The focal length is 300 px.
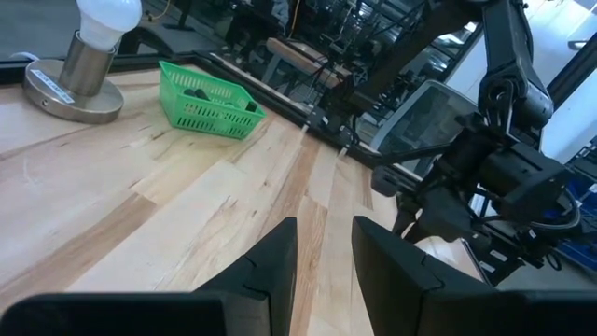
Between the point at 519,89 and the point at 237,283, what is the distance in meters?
0.416

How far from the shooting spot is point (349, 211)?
1.637 feet

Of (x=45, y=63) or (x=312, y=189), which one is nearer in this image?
(x=45, y=63)

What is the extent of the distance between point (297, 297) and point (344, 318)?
0.054m

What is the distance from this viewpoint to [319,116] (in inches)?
30.42

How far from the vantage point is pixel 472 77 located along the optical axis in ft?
14.040

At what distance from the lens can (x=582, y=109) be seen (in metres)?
3.506

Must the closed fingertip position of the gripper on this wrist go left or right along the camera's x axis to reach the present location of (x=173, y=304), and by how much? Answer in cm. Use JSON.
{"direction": "left", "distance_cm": 2.5}

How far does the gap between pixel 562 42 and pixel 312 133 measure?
4835mm

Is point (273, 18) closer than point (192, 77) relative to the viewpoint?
No

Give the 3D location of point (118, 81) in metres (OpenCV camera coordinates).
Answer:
(-0.282, -0.138, 0.464)

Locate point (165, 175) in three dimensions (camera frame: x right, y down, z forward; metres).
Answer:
(-0.154, 0.006, 0.342)

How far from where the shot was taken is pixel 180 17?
4502mm

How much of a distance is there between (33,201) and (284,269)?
0.267 metres

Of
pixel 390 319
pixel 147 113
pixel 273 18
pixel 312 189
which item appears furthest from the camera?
pixel 273 18

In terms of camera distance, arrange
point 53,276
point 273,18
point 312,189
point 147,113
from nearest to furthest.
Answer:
point 53,276 < point 147,113 < point 312,189 < point 273,18

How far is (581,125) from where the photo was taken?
3.544 meters

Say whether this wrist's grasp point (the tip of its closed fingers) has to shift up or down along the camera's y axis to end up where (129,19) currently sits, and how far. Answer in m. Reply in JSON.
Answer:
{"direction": "up", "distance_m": 0.180}

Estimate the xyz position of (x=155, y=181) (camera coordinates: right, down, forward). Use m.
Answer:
(-0.157, 0.012, 0.325)

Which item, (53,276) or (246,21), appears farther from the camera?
(246,21)

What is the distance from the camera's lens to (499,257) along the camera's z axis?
761mm

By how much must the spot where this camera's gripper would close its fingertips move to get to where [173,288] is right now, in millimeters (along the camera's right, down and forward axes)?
(-111, 74, 128)

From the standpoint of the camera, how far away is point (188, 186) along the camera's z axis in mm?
348

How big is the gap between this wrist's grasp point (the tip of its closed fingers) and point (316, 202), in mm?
363

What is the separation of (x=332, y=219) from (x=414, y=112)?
4.828ft

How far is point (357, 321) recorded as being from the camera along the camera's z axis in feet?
1.011

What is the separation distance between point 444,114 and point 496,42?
1471mm
